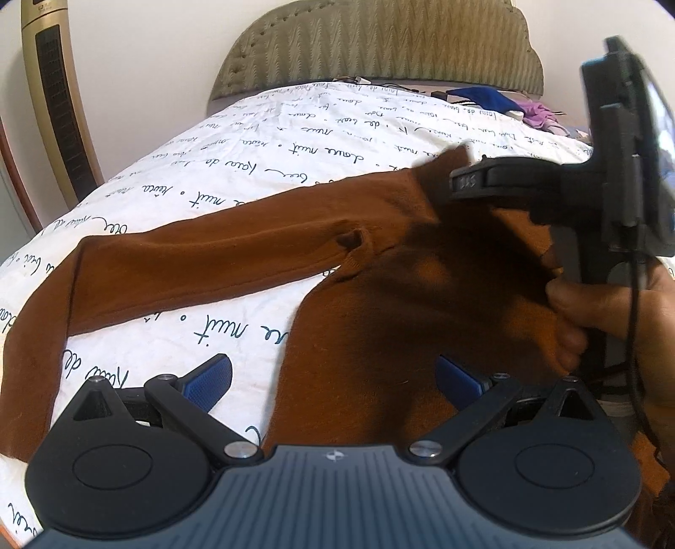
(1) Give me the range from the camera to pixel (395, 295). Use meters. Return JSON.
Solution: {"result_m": 0.226}
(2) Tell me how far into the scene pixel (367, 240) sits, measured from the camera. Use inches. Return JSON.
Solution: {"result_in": 9.6}
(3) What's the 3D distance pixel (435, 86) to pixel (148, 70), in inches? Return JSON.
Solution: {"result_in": 45.4}
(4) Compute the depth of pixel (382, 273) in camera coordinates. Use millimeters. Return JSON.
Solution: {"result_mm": 241}
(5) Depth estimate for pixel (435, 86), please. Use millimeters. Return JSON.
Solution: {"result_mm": 1166}
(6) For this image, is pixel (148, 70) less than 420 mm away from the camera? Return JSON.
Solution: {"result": false}
